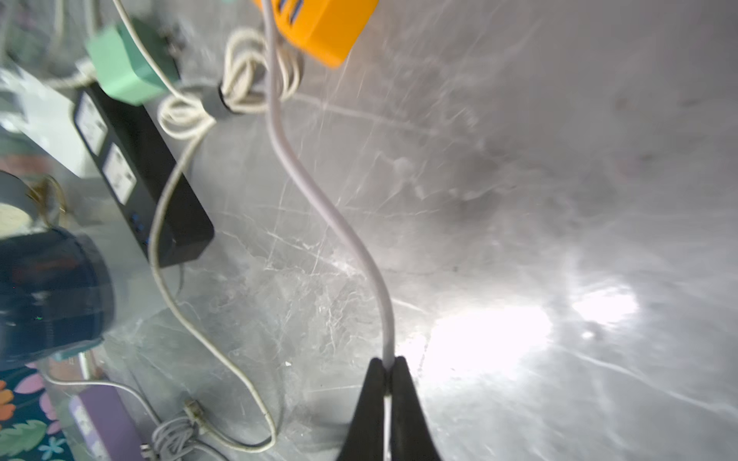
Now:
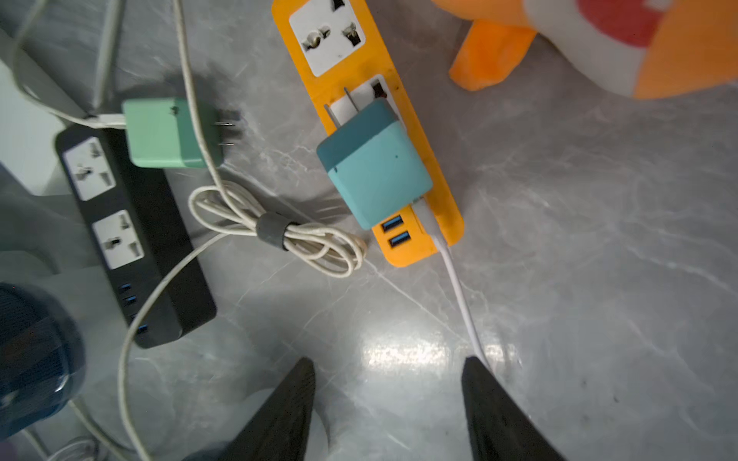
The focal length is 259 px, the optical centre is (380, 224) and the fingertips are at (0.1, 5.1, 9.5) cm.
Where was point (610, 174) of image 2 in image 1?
out of view
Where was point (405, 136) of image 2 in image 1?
out of view
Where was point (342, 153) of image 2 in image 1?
out of view
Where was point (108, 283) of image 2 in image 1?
[125, 221]
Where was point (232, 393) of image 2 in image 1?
[246, 309]
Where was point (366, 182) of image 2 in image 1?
out of view
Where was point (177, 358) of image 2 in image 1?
[201, 291]
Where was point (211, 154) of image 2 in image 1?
[157, 63]
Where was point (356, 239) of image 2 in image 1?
[285, 61]
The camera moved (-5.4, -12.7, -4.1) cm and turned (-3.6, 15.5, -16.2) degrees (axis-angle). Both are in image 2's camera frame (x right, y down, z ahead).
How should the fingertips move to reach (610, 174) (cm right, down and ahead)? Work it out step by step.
In image 1: out of view, so can't triangulate
Estimated depth ≈ 15.2 cm
Right of the camera ≈ 13.5 cm
Down from the camera ≈ -2.7 cm
From the fingertips = (right, down, depth) - fingertips = (13.5, -2.7, 15.2) - (0.1, 5.1, 9.5) = (13.4, -7.8, 5.7) cm
Would closing now pinch that exact spot? no
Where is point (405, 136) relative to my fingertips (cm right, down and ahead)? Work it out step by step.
In image 1: out of view, so can't triangulate
Estimated depth ≈ 11.6 cm
Right of the camera ≈ 1.1 cm
Down from the camera ≈ -3.7 cm
From the fingertips = (right, down, depth) - fingertips = (1.1, -3.7, 11.6) - (0.1, 5.1, 9.5) = (1.0, -8.8, 2.1) cm
Would closing now pinch that exact spot? no
